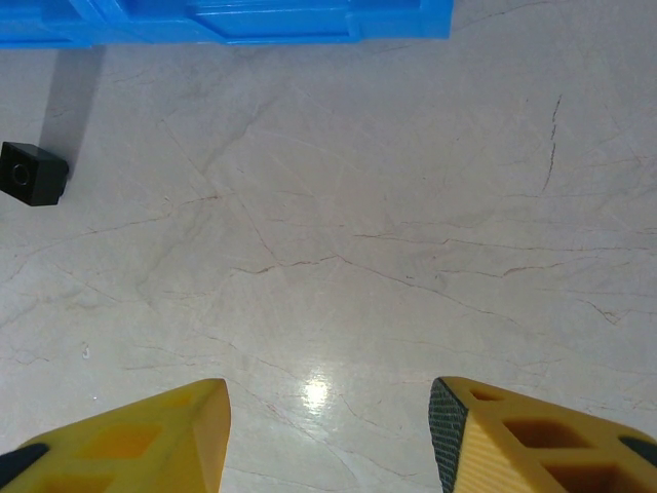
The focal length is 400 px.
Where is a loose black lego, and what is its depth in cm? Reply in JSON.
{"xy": [34, 174], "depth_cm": 24.9}
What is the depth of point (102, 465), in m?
0.058
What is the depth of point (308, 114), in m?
0.224
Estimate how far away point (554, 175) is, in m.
0.198
